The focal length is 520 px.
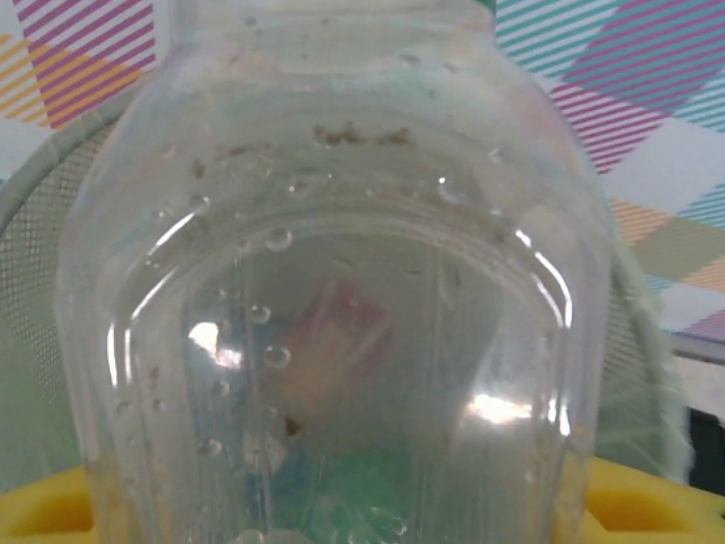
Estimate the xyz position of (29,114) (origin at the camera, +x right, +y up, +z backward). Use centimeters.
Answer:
(-26.5, 12.6, -39.5)

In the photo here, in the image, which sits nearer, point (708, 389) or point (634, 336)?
point (634, 336)

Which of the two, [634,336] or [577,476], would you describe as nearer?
[577,476]

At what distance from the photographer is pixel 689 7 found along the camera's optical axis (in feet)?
0.96

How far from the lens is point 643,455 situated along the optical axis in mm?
204

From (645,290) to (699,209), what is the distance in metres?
0.28

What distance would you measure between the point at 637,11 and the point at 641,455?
245 millimetres

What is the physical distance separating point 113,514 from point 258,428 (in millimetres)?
23

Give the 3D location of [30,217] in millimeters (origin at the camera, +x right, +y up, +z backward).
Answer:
(-113, 19, -169)

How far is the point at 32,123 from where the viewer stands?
0.40 m

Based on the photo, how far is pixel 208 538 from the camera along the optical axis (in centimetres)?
6.8

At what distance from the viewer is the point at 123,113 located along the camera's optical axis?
18.5 centimetres

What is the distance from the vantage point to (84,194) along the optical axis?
18.7 centimetres

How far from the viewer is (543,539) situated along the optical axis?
64mm

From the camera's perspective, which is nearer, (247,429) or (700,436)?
(247,429)

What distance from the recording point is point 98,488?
6.8cm

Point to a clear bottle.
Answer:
(350, 321)
